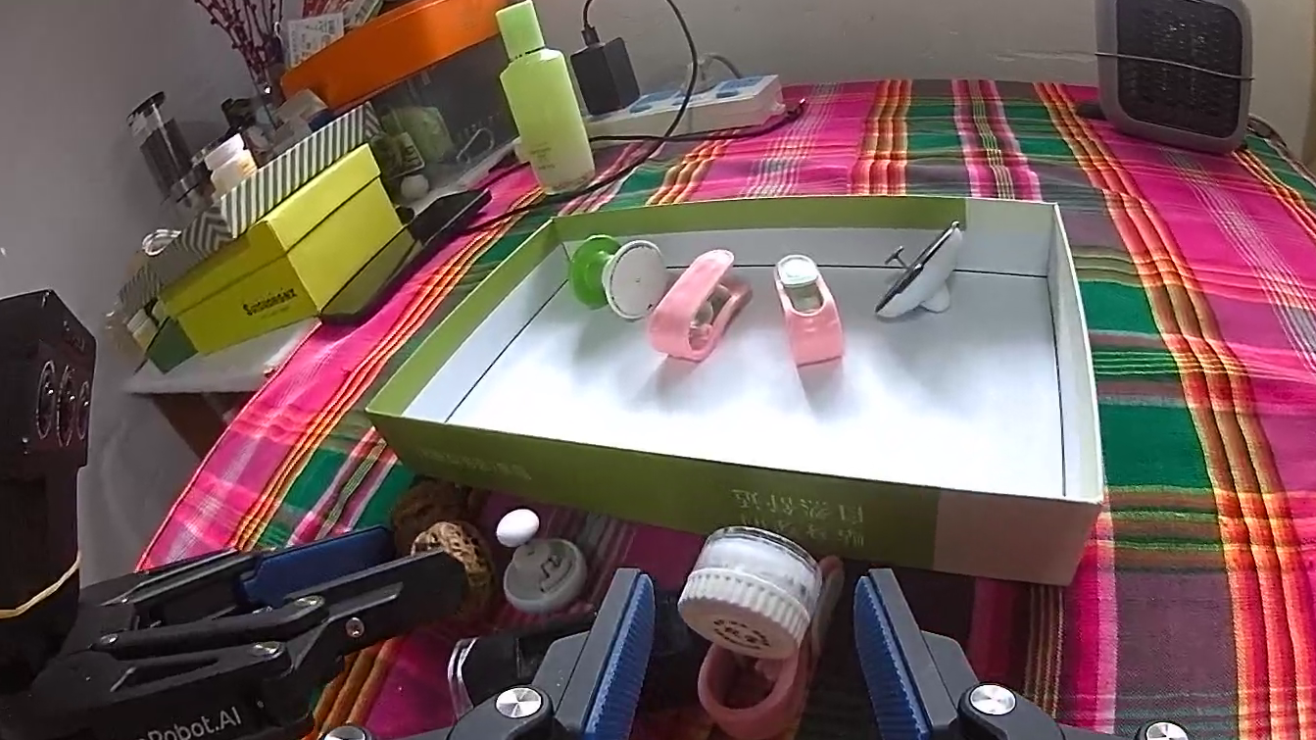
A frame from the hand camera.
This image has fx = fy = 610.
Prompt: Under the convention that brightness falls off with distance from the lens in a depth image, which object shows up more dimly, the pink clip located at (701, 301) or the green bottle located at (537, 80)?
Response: the green bottle

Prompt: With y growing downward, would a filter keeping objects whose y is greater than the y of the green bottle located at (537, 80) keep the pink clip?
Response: yes

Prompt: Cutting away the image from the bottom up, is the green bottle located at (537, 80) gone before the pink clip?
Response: no

